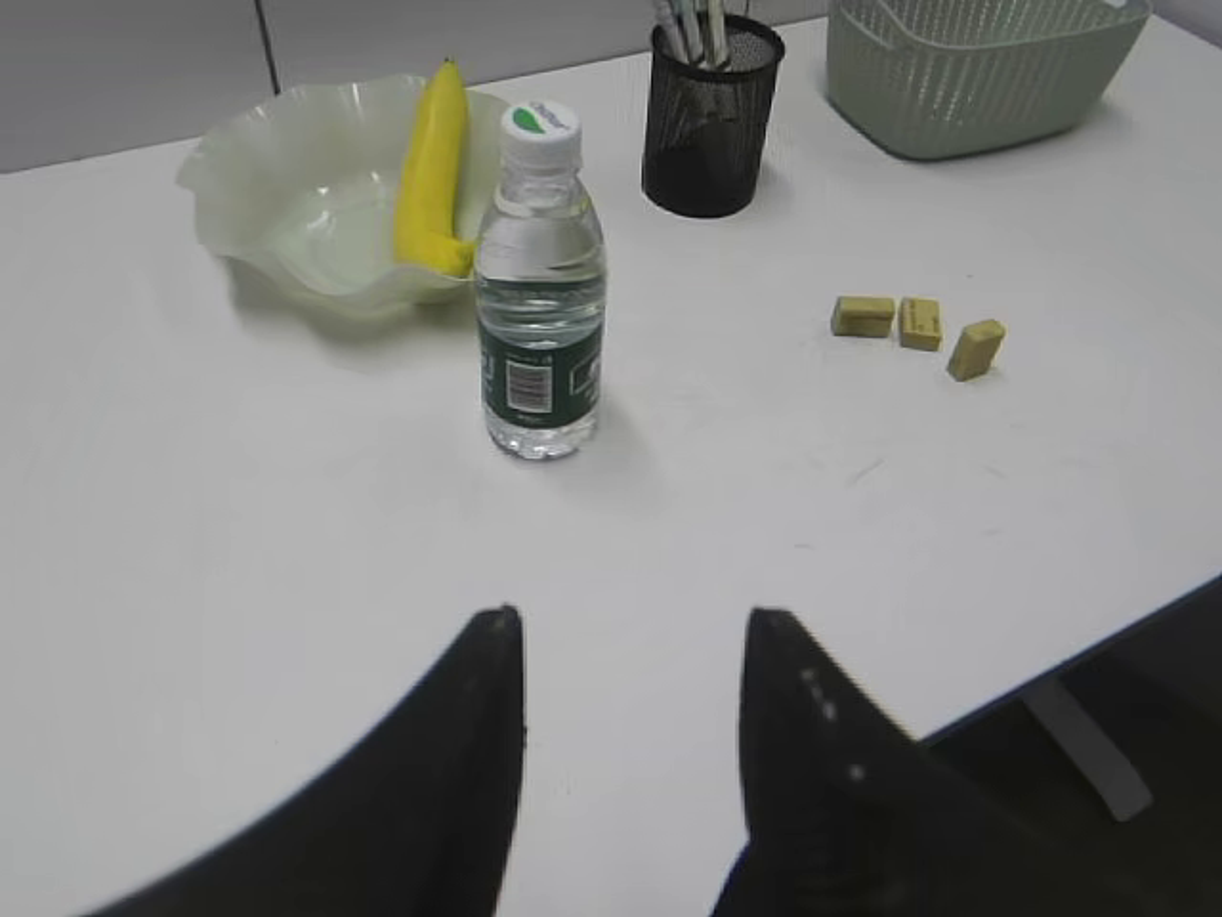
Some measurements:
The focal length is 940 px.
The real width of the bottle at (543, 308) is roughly 5.6cm.
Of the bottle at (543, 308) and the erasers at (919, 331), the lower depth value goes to the bottle.
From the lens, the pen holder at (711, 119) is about 57.0cm away.
